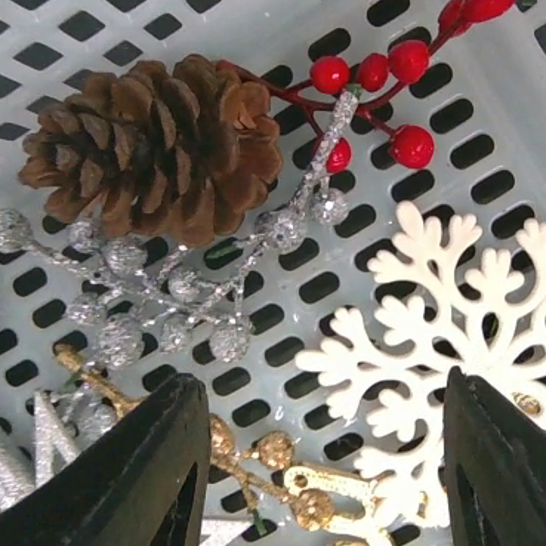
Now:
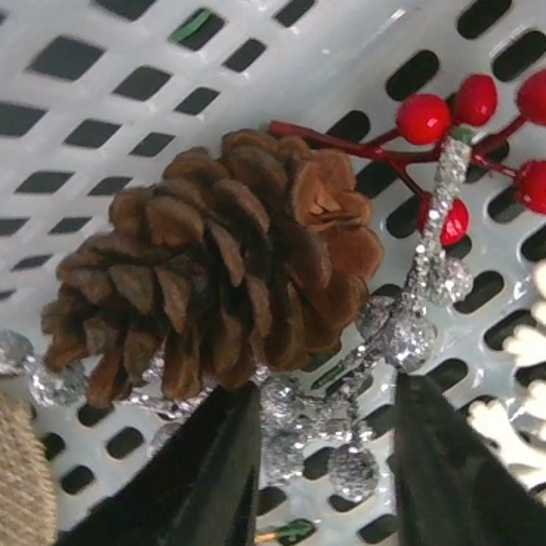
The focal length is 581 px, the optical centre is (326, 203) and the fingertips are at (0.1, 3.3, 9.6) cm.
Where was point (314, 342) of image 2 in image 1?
[218, 225]
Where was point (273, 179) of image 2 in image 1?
[207, 87]
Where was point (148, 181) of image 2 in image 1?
[117, 73]
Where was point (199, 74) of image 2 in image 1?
[168, 2]
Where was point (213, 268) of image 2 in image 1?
[153, 138]
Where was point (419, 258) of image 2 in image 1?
[307, 175]
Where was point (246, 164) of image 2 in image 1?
[190, 76]
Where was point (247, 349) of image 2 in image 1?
[168, 197]
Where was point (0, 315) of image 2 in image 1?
out of view
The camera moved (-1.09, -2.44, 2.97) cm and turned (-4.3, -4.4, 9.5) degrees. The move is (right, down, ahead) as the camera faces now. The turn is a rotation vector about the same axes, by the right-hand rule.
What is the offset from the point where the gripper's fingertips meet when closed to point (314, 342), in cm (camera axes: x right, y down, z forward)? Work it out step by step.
Same point in image 1: (218, 225)
Lens distortion: small
With the camera's turn undone = (218, 225) rotated by (4.3, 4.4, -9.5) degrees = (265, 195)
Parallax in y = 195 - 342 = -147 px
Pixels from centre = 195 - 203 = -8 px
Depth = (focal length * move down - pixels from centre * move ahead) / parallax = (581 * (-2.44) - (-8) * 2.97) / (-147) = (-1417.64 - (-23.76)) / (-147) = -1393.88 / (-147) = 9.5 cm
Right of the camera = (x - centre x) * depth / focal length = (314 - 326) * 9.5 / 581 = -0.2 cm
Down from the camera = (y - centre y) * depth / focal length = (342 - 203) * 9.5 / 581 = 2.3 cm
Offset = (right, down, depth) - fingertips = (-0.2, 2.3, 9.5) - (0.1, 3.3, 9.6) = (-0.3, -1.0, -0.1) cm
Between the fingers? yes
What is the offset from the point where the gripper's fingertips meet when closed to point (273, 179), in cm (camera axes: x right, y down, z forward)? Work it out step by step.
Same point in image 1: (207, 87)
Lens distortion: small
With the camera's turn undone = (207, 87) rotated by (4.3, 4.4, -9.5) degrees = (230, 61)
Parallax in y = 61 - 179 = -118 px
Pixels from centre = 61 - 203 = -142 px
Depth = (focal length * move down - pixels from centre * move ahead) / parallax = (581 * (-2.44) - (-142) * 2.97) / (-118) = (-1417.64 - (-421.74)) / (-118) = -995.9 / (-118) = 8.4 cm
Right of the camera = (x - centre x) * depth / focal length = (273 - 326) * 8.4 / 581 = -0.8 cm
Down from the camera = (y - centre y) * depth / focal length = (179 - 203) * 8.4 / 581 = -0.3 cm
Offset = (right, down, depth) - fingertips = (-0.8, -0.3, 8.4) - (0.1, 3.3, 9.6) = (-0.9, -3.6, -1.2) cm
Between the fingers? no
